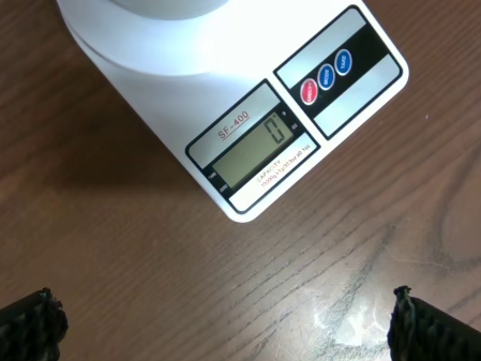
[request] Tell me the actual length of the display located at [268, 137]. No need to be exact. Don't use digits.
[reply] Two inches.
